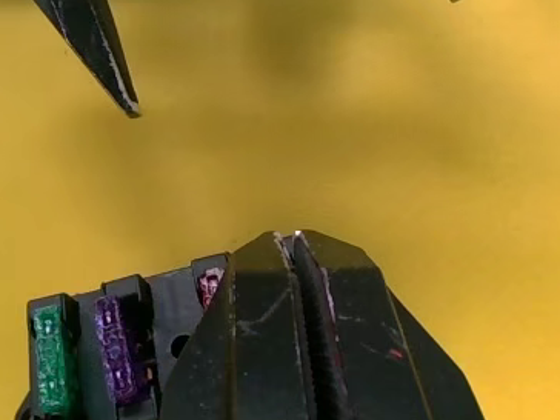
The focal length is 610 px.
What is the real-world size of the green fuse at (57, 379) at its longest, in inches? approximately 0.8 inches
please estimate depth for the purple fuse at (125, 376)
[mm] approximately 111 millimetres
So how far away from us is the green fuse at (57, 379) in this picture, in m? approximately 0.115 metres
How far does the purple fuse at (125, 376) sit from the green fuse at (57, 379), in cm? approximately 1.4 centimetres
